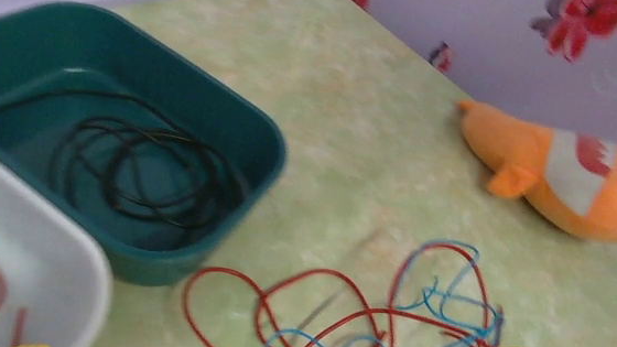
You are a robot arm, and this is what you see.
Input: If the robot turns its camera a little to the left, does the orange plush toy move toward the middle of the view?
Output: no
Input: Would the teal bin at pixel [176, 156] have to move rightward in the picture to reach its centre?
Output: yes
